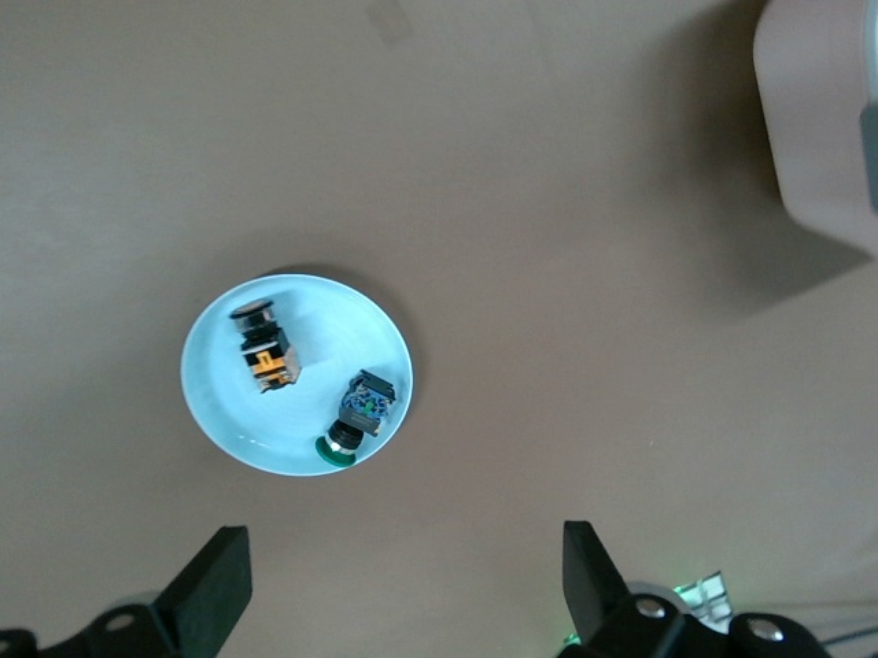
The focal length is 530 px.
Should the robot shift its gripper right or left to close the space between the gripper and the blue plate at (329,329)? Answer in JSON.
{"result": "left"}
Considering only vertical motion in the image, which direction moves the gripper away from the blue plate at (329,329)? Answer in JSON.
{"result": "down"}
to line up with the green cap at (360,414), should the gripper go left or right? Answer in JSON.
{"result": "left"}
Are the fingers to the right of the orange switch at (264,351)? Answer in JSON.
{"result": true}
